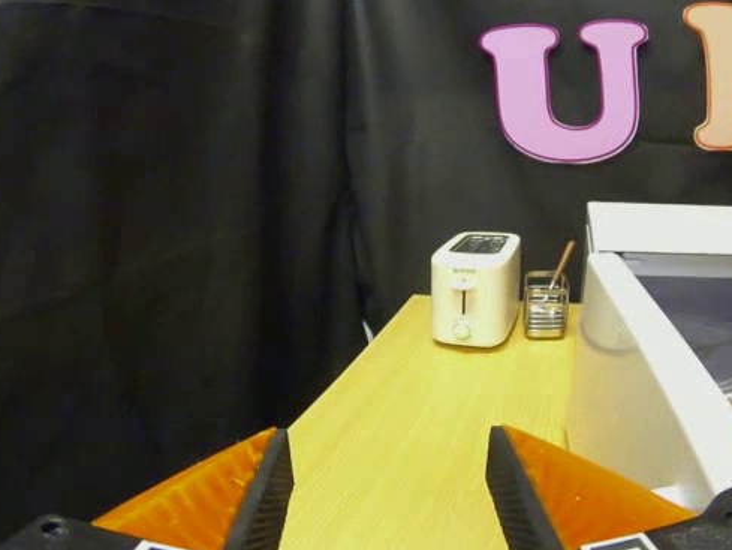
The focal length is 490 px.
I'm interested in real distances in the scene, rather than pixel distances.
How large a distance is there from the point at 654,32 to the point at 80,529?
942 mm

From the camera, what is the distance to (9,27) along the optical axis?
33.9 cm

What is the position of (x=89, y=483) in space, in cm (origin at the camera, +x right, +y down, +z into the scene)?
(-33.7, 30.0, 46.5)

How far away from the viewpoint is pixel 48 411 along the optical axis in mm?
433

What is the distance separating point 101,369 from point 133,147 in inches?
12.08

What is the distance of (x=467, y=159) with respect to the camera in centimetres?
85.3

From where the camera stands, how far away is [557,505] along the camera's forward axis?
9.7 cm

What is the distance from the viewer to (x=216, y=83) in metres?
0.620

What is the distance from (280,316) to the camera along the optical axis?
32.35 inches

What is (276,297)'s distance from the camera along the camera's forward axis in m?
0.806

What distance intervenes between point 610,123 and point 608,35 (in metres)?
0.184

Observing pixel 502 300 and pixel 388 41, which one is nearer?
pixel 502 300

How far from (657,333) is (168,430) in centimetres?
58.3

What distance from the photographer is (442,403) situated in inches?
21.91

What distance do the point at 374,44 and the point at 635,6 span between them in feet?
1.667

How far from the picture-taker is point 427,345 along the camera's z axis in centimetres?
70.3

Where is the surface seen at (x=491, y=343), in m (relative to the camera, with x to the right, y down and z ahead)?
(0.181, 0.116, 0.672)

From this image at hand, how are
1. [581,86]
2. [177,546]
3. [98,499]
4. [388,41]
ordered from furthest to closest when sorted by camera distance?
[388,41]
[581,86]
[98,499]
[177,546]

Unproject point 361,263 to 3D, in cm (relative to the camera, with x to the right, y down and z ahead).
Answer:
(-0.9, -2.6, 95.3)

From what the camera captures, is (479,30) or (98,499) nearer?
(98,499)

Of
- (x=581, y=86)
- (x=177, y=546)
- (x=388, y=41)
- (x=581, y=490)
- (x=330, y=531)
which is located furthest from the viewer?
(x=388, y=41)

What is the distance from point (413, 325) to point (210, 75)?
0.540m

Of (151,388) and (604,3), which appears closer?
(151,388)
